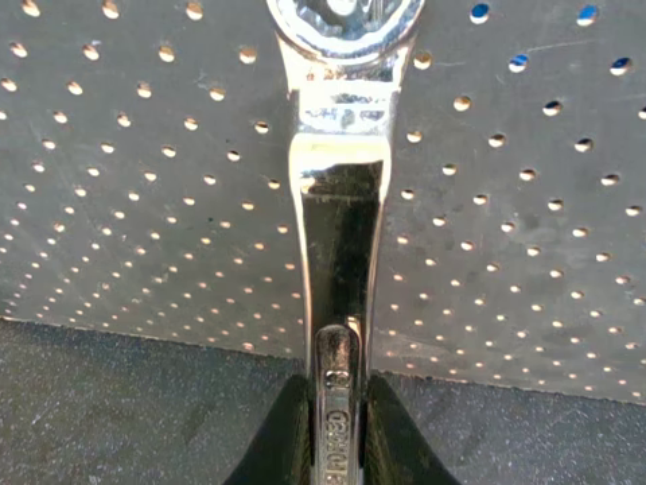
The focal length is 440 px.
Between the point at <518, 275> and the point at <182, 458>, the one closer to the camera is the point at <518, 275>.
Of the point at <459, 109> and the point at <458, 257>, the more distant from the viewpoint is the point at <458, 257>.
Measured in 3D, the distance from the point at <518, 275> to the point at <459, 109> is 3 in.
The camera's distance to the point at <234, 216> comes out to 7 in.
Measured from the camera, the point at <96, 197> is 8 in away.
